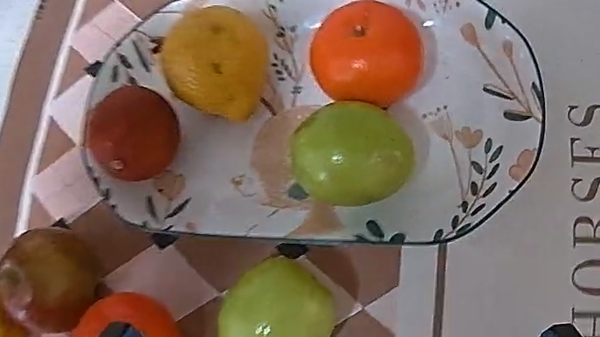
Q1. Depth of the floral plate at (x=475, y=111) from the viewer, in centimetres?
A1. 29.8 cm.

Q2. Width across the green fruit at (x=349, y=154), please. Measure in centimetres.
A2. 5.9 cm.

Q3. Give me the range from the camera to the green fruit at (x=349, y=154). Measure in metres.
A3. 0.255 m.

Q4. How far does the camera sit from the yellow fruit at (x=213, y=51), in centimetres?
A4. 27.2 cm.

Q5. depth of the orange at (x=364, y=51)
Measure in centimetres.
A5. 27.0 cm.

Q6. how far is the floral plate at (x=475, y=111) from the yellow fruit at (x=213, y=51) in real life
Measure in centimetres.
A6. 14.8 cm.

